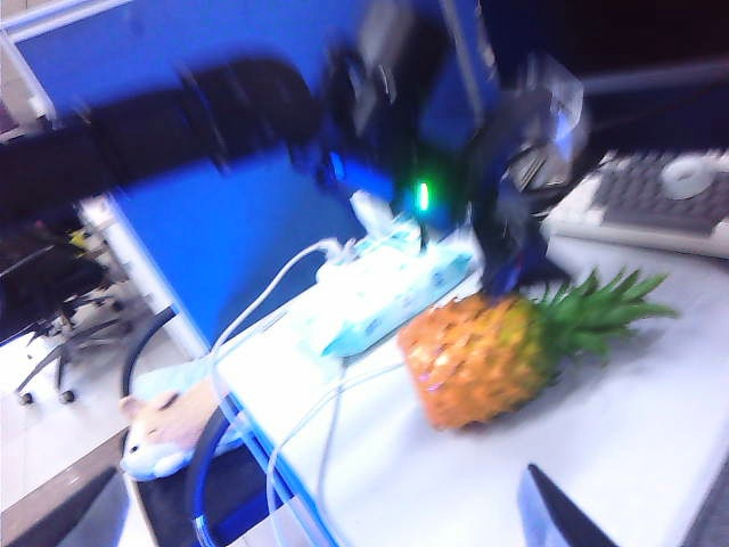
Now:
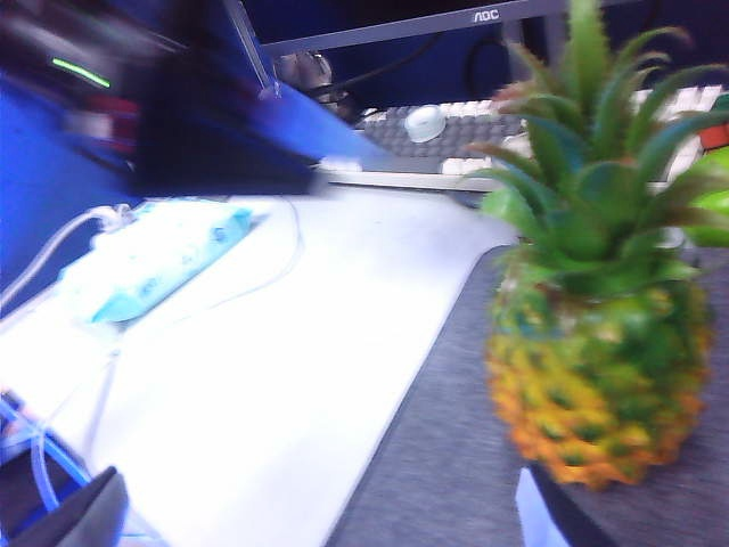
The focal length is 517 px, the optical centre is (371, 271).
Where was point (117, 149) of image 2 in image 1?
moved
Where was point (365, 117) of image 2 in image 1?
[600, 165]
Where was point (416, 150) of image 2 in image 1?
[672, 208]
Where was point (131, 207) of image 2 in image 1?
[354, 243]
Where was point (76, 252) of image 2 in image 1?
[303, 281]
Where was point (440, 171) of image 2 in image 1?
[707, 235]
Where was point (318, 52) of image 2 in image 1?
hidden
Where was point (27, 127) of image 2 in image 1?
[277, 165]
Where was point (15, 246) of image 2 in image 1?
[254, 270]
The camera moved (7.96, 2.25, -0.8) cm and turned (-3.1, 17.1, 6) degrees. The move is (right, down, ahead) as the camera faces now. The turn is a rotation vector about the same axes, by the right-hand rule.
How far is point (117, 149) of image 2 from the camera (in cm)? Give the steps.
Same point in image 1: it moved, so can't triangulate
Depth: about 20.2 cm
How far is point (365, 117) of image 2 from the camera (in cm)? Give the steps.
Same point in image 1: (600, 165)
Lens distortion: small
Without the rotation = (600, 165) rotated by (3.1, -17.1, -6) degrees = (422, 131)
Parallax in x = 422 - 365 = 57 px
Pixels from centre = 422 - 371 = 51 px
Depth = (focal length * move right - pixels from centre * move ahead) / parallax = (517 * 7.96 - 51 * (-0.8)) / 57 = (4115.32 - (-40.8)) / 57 = 4156.12 / 57 = 72.9 cm
